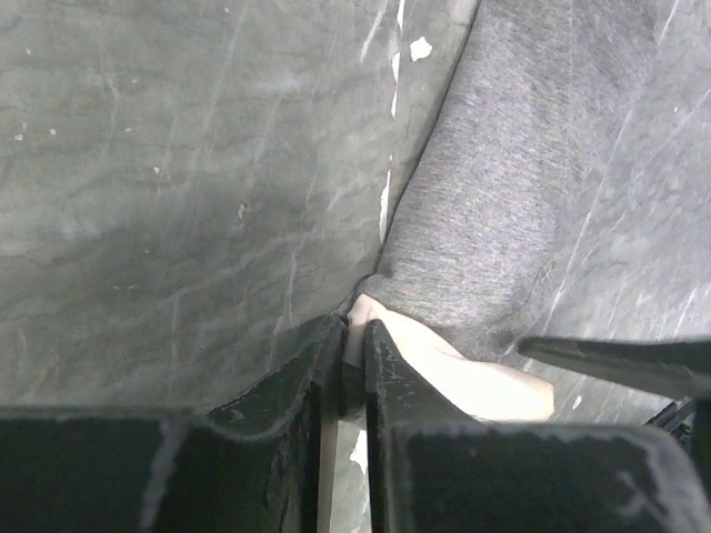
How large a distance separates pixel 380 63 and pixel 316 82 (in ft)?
0.07

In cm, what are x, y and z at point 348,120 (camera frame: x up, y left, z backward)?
(4.1, 0.2, -13.6)

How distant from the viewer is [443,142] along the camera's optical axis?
6.20 inches

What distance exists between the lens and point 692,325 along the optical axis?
406 mm

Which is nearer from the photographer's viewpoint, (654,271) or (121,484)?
(121,484)

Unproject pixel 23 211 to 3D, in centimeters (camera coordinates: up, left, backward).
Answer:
(1.1, 6.6, -9.7)

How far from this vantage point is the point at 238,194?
0.404ft

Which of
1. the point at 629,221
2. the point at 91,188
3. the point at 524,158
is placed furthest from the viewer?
the point at 629,221

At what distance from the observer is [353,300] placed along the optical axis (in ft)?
0.52

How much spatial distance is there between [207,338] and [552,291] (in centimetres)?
17.4

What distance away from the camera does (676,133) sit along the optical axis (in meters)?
0.27

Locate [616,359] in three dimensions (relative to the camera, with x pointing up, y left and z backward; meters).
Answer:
(-0.030, -0.085, -0.152)

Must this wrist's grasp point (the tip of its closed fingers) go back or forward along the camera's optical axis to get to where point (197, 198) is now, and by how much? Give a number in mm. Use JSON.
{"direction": "back", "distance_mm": 32}

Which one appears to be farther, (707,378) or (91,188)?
(707,378)

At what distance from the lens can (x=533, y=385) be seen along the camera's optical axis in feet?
0.59

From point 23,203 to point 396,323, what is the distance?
0.11 meters

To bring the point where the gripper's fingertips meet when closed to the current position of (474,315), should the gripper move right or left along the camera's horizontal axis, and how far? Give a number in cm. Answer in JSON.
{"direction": "right", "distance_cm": 4.8}

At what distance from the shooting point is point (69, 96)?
0.316ft

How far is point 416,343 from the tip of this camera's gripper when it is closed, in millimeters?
32

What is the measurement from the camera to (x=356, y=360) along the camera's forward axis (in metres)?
0.15

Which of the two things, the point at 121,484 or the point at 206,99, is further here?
the point at 206,99

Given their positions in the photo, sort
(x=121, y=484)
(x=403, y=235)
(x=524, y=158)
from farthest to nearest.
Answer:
(x=524, y=158), (x=403, y=235), (x=121, y=484)

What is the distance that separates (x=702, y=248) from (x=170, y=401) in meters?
0.40

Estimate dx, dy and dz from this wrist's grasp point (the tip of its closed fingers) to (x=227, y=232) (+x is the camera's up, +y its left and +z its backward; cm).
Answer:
(2.7, 3.2, 2.5)

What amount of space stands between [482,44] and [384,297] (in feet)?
0.29

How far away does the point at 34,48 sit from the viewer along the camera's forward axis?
91mm

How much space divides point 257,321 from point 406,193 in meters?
0.06
